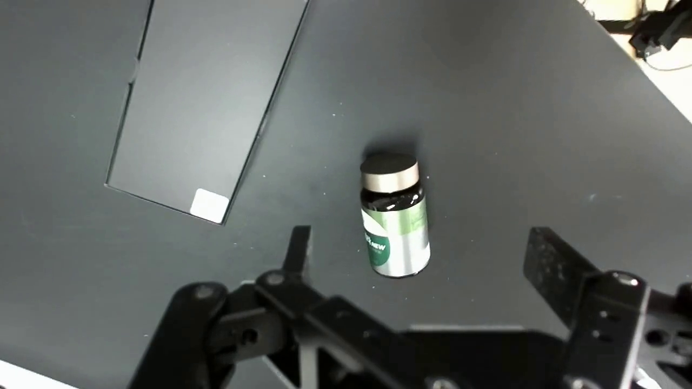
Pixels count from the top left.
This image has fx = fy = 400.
How far off is point (46, 290) from whoever took this picture, in cm? Tell me briefly. Answer: Its depth is about 45.0 centimeters.
distance from camera to the bottle at (398, 233), in cm? Tell me briefly. Answer: It's 38.6 centimeters away.
How far is point (114, 22) from where the picture was taken, in cm? Tell me briefly. Answer: 34.5 centimeters or so.
Along the viewing direction, how far away is point (201, 205), in cm? Tell me briefly. Answer: About 42.1 centimeters from the camera.
Point (21, 289) and point (298, 292): which is further from the camera? Tell me briefly. Answer: Point (21, 289), by depth.
If I'm looking through this camera, how far away is point (260, 198), in cm? Tell me briefly. Answer: I'd estimate 42.2 centimeters.
Say the depth of point (323, 286). Report lengths in cm. Tell me briefly. Answer: Roughly 47.7 centimeters from the viewpoint.
Checking: how far is point (298, 292) from the bottle at (398, 233), in cm? Tell me briefly. Answer: That's roughly 28.4 centimeters.
